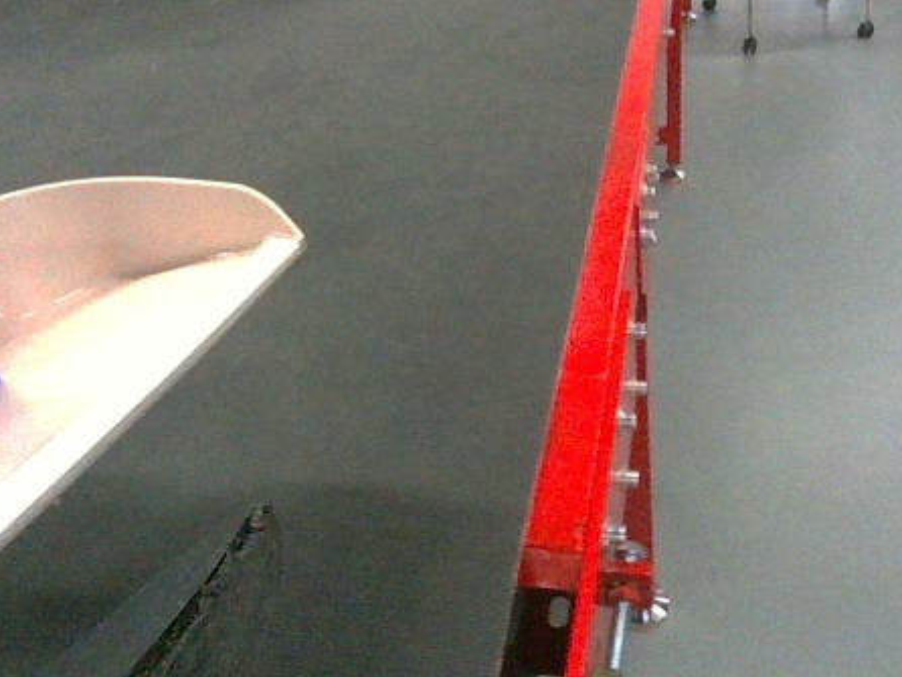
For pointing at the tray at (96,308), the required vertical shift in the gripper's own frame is down.
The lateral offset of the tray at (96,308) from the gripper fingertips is 22.2 cm to the left.
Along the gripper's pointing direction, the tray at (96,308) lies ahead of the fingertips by 25.8 cm.
